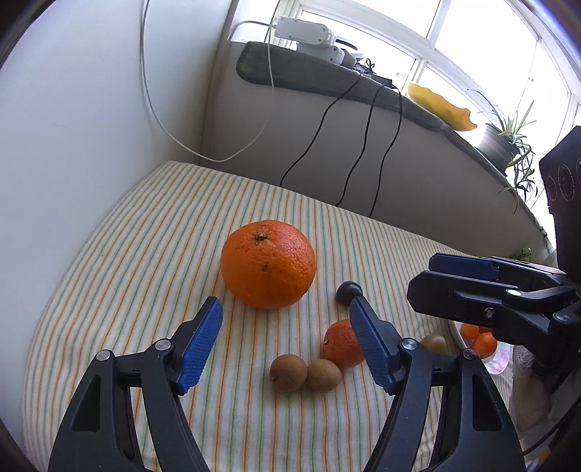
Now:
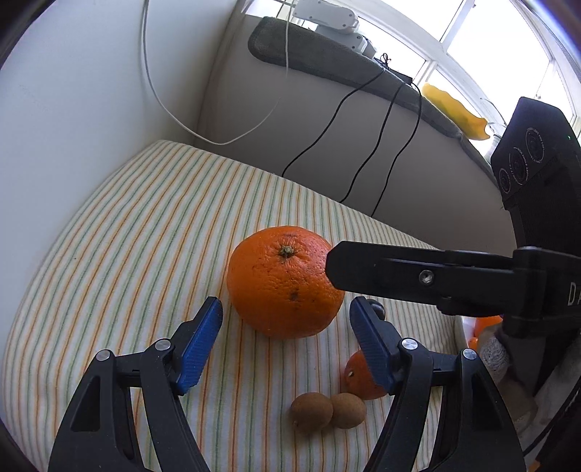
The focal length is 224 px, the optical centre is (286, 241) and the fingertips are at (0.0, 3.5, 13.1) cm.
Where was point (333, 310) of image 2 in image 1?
[302, 281]
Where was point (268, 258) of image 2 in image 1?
[247, 242]
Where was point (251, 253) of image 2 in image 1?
[235, 240]
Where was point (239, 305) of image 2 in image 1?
[230, 284]
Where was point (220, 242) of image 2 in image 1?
[218, 239]
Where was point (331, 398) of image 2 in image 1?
[310, 362]
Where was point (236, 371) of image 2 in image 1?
[227, 336]
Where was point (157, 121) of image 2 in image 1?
[163, 145]
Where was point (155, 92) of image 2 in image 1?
[159, 121]
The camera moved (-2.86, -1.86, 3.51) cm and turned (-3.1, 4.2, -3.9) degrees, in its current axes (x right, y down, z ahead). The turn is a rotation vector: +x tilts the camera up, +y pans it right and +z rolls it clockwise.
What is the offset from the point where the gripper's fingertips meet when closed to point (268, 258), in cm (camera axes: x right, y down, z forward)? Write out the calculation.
Match in image 1: (247, 242)
Lens distortion: small
Corrected for the turn = (247, 242) rotated by (3.1, -4.2, 3.9) degrees = (230, 227)
Parallax in x = 230 - 268 = -38 px
Pixels from centre = 230 - 286 = -56 px
Depth = (focal length · move right - pixels from centre · move ahead) / parallax = (224 · (-2.86) - (-56) · 3.51) / (-38) = (-640.64 - (-196.56)) / (-38) = -444.08 / (-38) = 11.7 cm
Right of the camera = (x - centre x) · depth / focal length = (268 - 286) · 11.7 / 224 = -0.9 cm
Down from the camera = (y - centre y) · depth / focal length = (258 - 241) · 11.7 / 224 = 0.9 cm
From the fingertips = (right, down, depth) - fingertips = (-0.9, 0.9, 11.7) - (0.0, 3.5, 13.1) = (-0.9, -2.6, -1.4) cm
Between the fingers? no
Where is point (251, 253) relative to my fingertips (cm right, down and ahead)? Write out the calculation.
Match in image 1: (235, 240)
Lens distortion: small
Corrected for the turn = (235, 240) rotated by (3.1, -4.2, 3.9) degrees = (218, 224)
Parallax in x = 218 - 251 = -33 px
Pixels from centre = 218 - 286 = -68 px
Depth = (focal length · move right - pixels from centre · move ahead) / parallax = (224 · (-2.86) - (-68) · 3.51) / (-33) = (-640.64 - (-238.68)) / (-33) = -401.96 / (-33) = 12.2 cm
Right of the camera = (x - centre x) · depth / focal length = (251 - 286) · 12.2 / 224 = -1.9 cm
Down from the camera = (y - centre y) · depth / focal length = (253 - 241) · 12.2 / 224 = 0.7 cm
From the fingertips = (right, down, depth) - fingertips = (-1.9, 0.7, 12.2) - (0.0, 3.5, 13.1) = (-1.9, -2.8, -0.9) cm
Between the fingers? no
